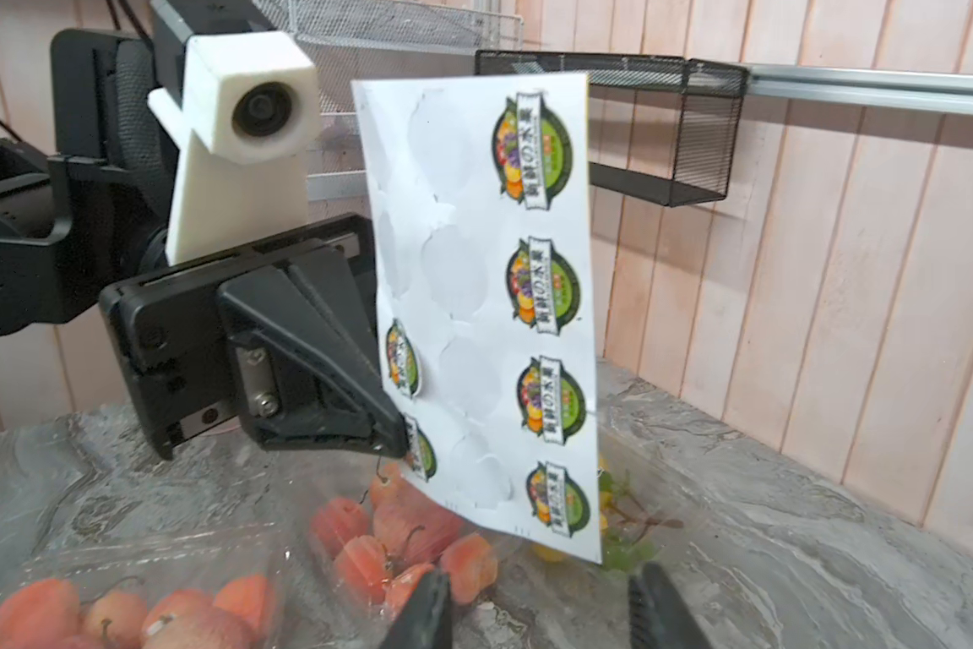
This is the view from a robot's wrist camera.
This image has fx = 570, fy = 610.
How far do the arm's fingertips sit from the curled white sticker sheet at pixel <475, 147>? 91 mm.
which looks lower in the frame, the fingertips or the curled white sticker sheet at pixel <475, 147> The fingertips.
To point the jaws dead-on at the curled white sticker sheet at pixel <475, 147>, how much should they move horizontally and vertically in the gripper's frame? Left: 18 mm / up: 53 mm.
